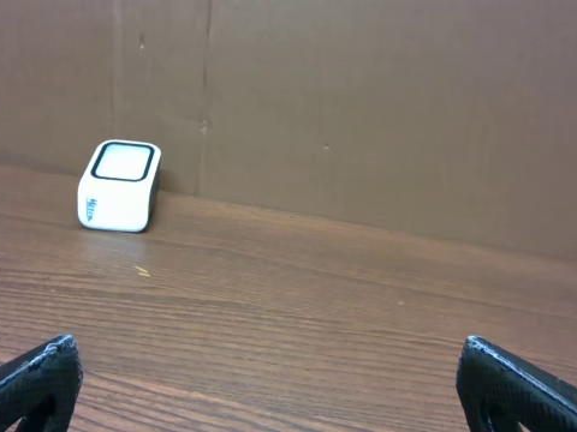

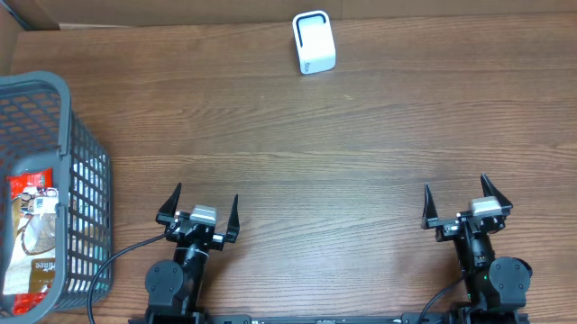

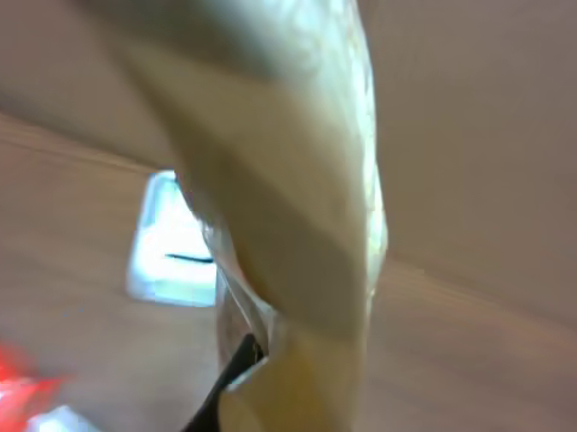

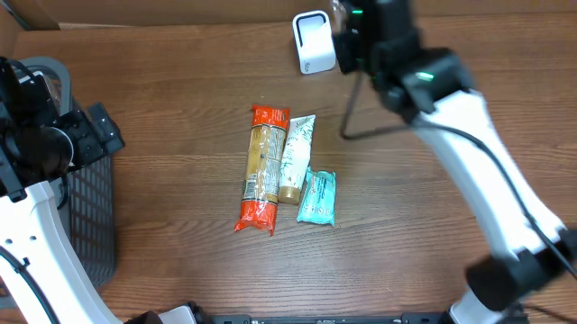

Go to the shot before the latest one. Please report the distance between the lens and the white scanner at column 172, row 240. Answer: 378 millimetres
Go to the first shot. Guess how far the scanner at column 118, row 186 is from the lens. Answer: 485 millimetres
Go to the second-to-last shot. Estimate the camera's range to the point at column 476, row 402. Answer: 459 millimetres
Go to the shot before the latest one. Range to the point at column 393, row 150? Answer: 403 millimetres
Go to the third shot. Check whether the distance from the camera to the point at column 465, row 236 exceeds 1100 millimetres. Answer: nope
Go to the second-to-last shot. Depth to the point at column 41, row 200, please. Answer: 430 millimetres
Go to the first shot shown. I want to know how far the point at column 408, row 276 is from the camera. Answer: 514 millimetres
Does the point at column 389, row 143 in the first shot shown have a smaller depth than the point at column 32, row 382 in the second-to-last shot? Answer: nope
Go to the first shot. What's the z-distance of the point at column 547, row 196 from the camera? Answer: 603 millimetres
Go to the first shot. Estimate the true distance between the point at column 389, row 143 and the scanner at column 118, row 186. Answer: 389 millimetres
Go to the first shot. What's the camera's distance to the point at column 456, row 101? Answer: 560 millimetres
